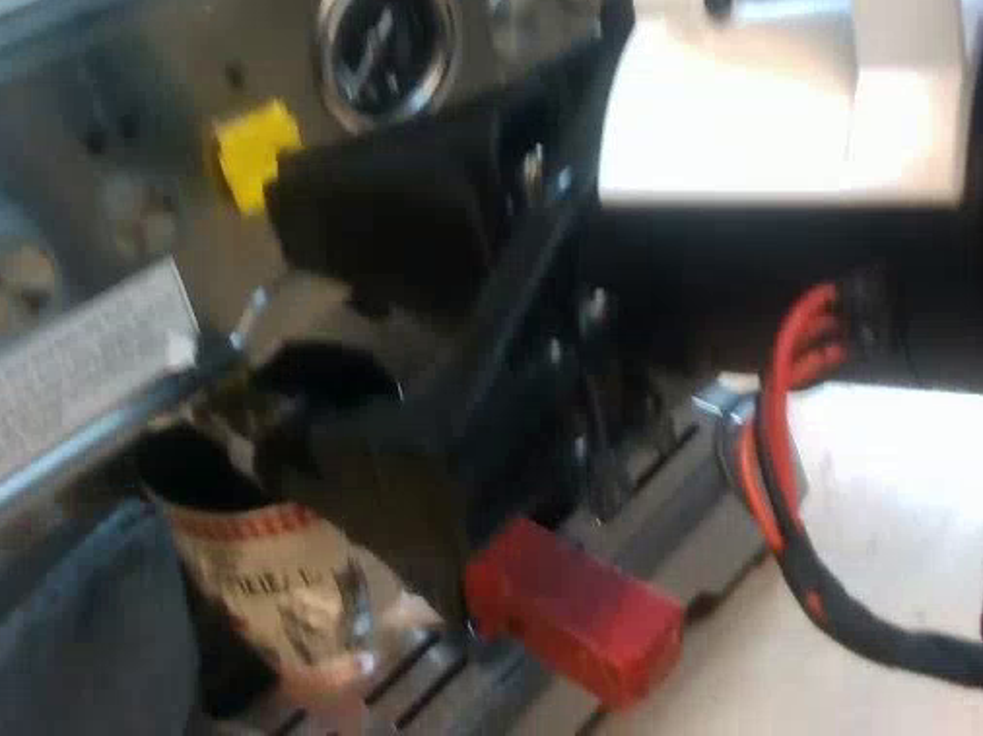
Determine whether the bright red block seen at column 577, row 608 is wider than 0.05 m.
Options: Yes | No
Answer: No
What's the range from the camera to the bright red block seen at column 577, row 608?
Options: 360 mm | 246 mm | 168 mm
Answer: 246 mm
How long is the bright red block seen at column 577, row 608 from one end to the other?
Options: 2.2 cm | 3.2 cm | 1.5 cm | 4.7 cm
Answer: 4.7 cm
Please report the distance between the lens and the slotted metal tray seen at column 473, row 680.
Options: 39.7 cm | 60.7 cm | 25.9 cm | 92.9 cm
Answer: 39.7 cm
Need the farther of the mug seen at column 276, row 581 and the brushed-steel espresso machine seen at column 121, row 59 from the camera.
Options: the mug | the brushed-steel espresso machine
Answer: the mug
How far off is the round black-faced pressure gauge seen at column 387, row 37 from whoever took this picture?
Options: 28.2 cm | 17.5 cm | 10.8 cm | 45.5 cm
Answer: 28.2 cm
